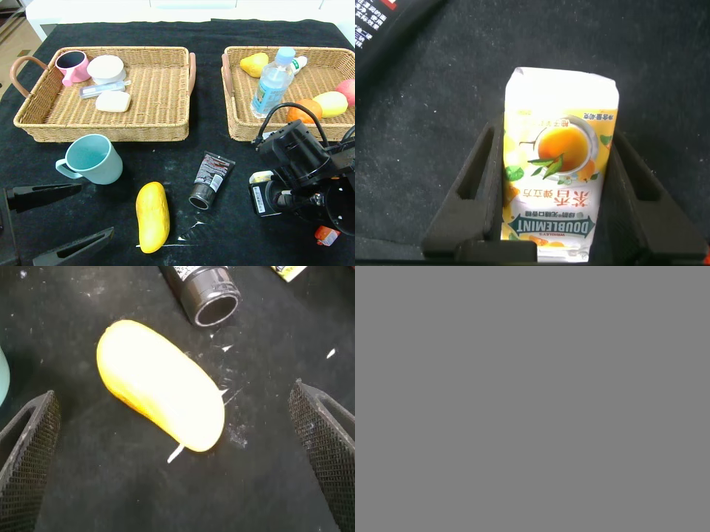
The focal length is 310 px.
Q: Estimate the true distance between the spot at pixel x=262, y=279 and the spot at pixel x=109, y=285. Use centimetres.
A: 17.0
Q: Which sits closer to the camera, the long yellow mango seen at x=160, y=385 or the spot at pixel x=338, y=498, in this frame?
A: spot at pixel x=338, y=498
Q: what depth is the spot at pixel x=240, y=476 at
Use centimetres.
A: 27.8
Q: Does the spot at pixel x=283, y=308 lie beyond 20 cm of the camera?
A: Yes
Q: Given the spot at pixel x=342, y=365 and the spot at pixel x=222, y=450, return the one farther from the camera.
A: spot at pixel x=342, y=365
Q: Which one's nearer, the spot at pixel x=109, y=285 or the spot at pixel x=262, y=279?
A: spot at pixel x=109, y=285
